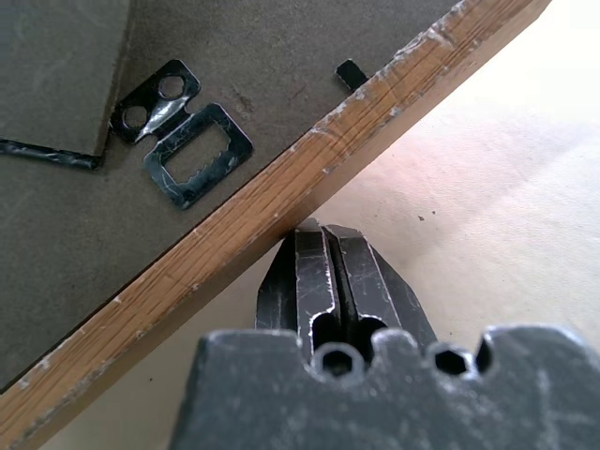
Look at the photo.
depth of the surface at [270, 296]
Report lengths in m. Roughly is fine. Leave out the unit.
0.07
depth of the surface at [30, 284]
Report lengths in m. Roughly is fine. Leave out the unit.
0.08
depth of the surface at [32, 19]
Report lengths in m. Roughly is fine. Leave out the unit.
0.09
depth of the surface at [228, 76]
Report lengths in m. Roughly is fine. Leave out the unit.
0.09
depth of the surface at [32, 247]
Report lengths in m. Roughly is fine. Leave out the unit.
0.09
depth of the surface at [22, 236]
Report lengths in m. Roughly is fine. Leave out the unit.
0.09
